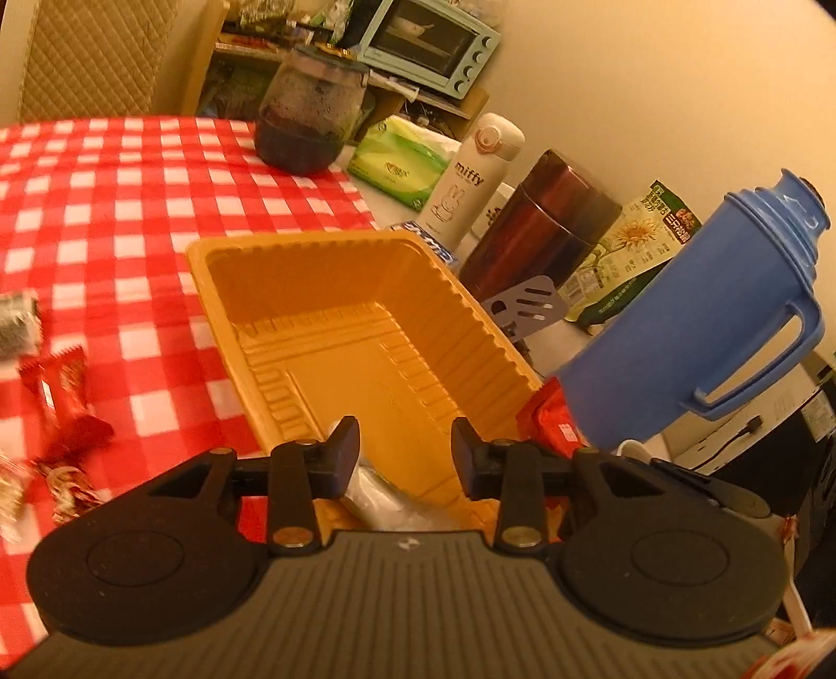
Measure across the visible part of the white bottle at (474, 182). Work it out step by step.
Real span ≈ 6.2 cm
Endpoints: (448, 166), (493, 194)
Span in the image = √((493 - 448)² + (194 - 166)²) = 53 px
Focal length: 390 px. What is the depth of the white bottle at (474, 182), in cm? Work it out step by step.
Depth = focal length × real span / span in the image = 390 × 6.2 / 53 = 45.6 cm
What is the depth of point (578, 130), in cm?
91.4
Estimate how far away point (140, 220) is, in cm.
28.5
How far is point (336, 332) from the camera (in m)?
0.315
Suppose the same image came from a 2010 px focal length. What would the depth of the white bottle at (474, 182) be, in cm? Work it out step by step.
Depth = focal length × real span / span in the image = 2010 × 6.2 / 53 = 235.1 cm
